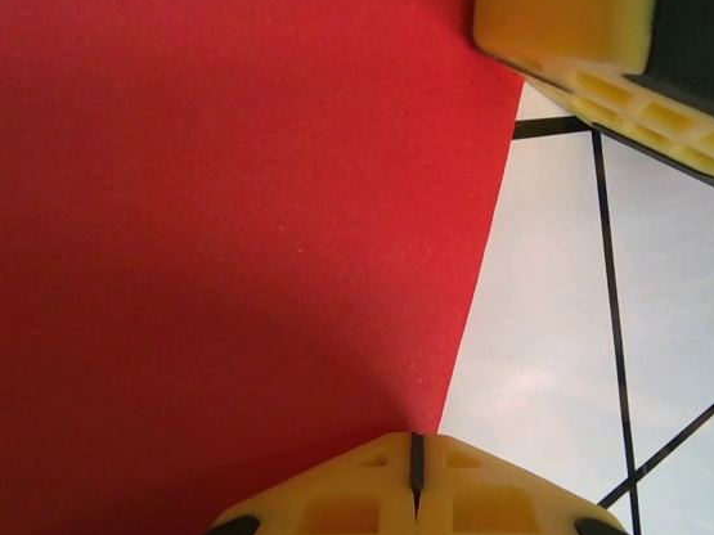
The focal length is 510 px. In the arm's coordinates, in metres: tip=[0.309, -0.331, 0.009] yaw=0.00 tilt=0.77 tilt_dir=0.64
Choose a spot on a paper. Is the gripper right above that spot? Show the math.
Paper: pixel (232, 221)
Spot straight below the gripper: (405, 455)
Gap right in the image: about -0.032 m
Gap up in the image: about 0.043 m
Image right, in the arm's axes = (cos(yaw), sin(yaw)) = (cos(0.00), sin(0.00)) = (1.000, 0.000)
Image up, in the arm's axes = (-sin(yaw), cos(yaw)) = (0.000, 1.000)
Move = gap right * image right + gap up * image up = -0.032 * (1.000, 0.000) + 0.043 * (0.000, 1.000) = (-0.032, 0.043) m
New position = tip + move = (0.309, -0.331) + (-0.032, 0.043) = (0.277, -0.288) m
Length of the move = sqrt((-0.032)^2 + 0.043^2) = 0.054 m
Lined up (within 0.02 m)? 0.054 >= 0.02, so no
